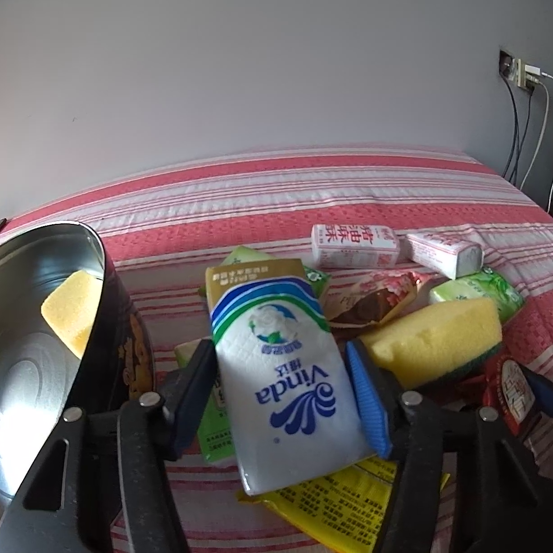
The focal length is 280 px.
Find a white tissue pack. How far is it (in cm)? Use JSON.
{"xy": [283, 373], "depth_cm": 9.2}
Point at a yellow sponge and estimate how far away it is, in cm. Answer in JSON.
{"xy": [70, 316], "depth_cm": 13.1}
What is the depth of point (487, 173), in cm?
36.6
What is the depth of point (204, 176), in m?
0.341
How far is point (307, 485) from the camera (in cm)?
8.3
